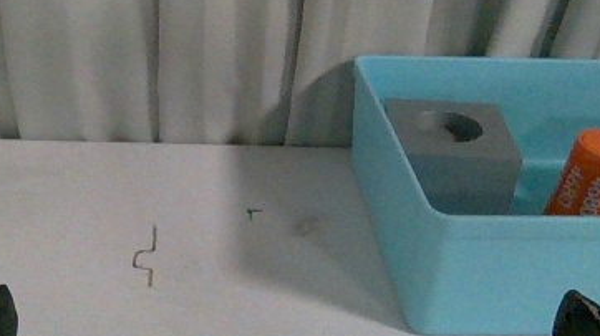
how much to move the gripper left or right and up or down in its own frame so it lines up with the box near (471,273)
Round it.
6 in to the right, 7 in down.
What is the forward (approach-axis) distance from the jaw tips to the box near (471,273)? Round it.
9 in.
